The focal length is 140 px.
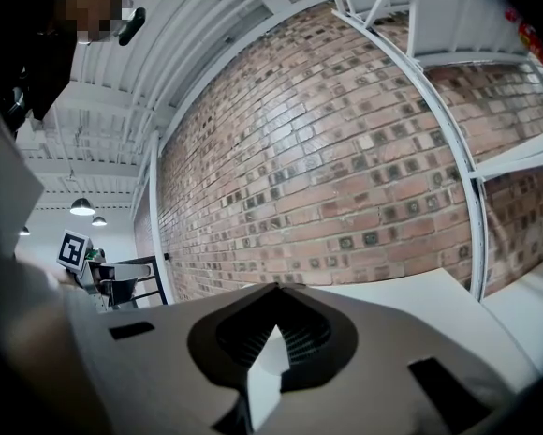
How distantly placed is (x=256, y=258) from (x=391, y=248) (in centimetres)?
55.2

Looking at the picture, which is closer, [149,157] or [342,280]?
[342,280]

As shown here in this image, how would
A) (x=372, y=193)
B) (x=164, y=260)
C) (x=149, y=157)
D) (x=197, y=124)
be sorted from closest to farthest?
1. (x=372, y=193)
2. (x=197, y=124)
3. (x=164, y=260)
4. (x=149, y=157)

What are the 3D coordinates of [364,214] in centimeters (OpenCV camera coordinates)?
(29.7, -0.9, 40.1)

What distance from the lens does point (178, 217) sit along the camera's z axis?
4.058 ft

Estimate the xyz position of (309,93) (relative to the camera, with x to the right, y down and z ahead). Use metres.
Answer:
(0.156, -0.524, 0.466)

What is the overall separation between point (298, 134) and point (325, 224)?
37.1 centimetres

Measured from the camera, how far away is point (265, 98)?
594 millimetres

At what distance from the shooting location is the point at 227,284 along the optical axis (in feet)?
2.698

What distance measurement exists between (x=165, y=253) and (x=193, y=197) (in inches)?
46.44

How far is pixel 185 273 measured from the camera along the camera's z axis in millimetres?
1227

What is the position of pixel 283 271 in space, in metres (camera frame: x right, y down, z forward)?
(0.049, 0.232, 0.588)

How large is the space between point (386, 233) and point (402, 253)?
0.273ft

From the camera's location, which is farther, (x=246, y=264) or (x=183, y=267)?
(x=183, y=267)

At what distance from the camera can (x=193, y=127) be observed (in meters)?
1.051

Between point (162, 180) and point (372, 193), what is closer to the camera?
point (372, 193)

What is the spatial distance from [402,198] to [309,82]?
1.962 feet

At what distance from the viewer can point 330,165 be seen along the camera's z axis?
1.489 ft

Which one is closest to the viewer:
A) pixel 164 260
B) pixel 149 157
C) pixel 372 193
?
pixel 372 193

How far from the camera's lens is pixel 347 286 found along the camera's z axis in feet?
1.395

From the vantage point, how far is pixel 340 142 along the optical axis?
1.395 ft

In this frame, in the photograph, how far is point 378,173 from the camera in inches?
14.40

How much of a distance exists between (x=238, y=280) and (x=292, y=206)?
53.1 centimetres
